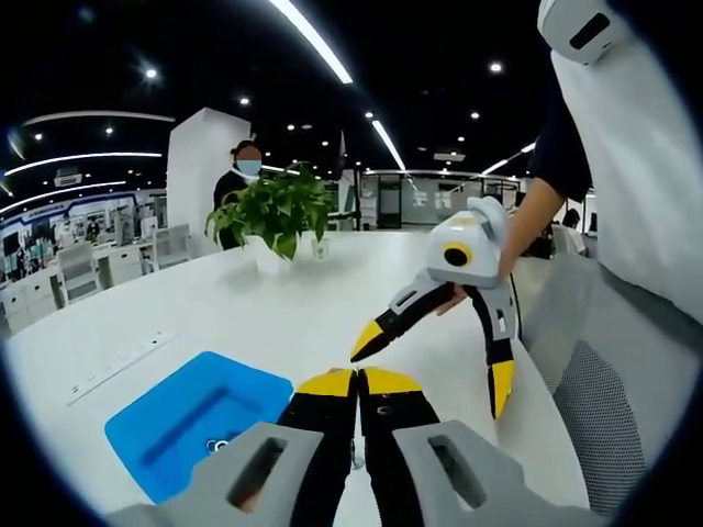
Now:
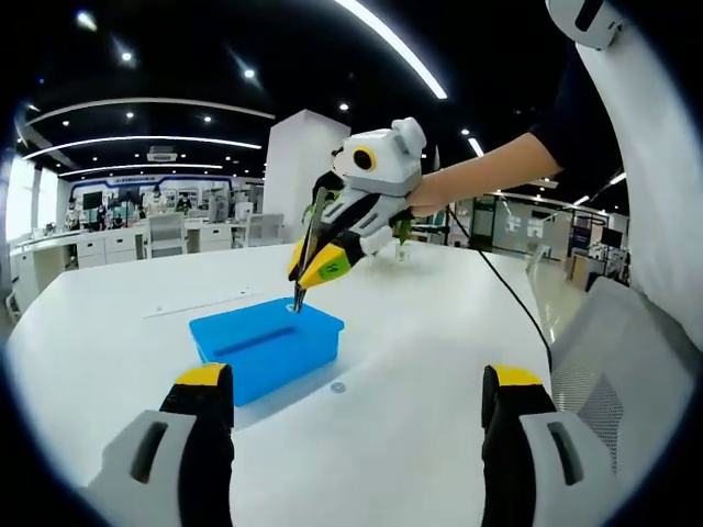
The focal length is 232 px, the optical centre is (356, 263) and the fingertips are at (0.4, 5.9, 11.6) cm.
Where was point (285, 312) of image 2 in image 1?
[211, 371]
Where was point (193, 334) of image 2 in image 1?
[111, 443]
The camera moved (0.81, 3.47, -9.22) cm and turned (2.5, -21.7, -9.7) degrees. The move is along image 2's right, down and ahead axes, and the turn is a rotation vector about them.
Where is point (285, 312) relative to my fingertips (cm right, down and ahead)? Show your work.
In image 1: (211, 371)
Lens distortion: too large to triangulate
Depth ≈ 33.9 cm
Right of the camera ≈ -10.9 cm
Down from the camera ≈ 7.4 cm
Offset = (right, down, depth) - fingertips = (-10.9, 7.4, 33.9) - (0.4, 5.9, 11.6) = (-11.3, 1.5, 22.3) cm
If I closed now, would that point be between the fingertips? no
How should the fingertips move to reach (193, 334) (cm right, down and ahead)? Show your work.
In image 1: (111, 443)
Lens distortion: too large to triangulate
Depth ≈ 20.4 cm
Right of the camera ≈ -18.2 cm
Down from the camera ≈ 7.9 cm
Offset = (right, down, depth) - fingertips = (-18.2, 7.9, 20.4) - (0.4, 5.9, 11.6) = (-18.6, 2.0, 8.8) cm
If I closed now, would that point be between the fingertips? no
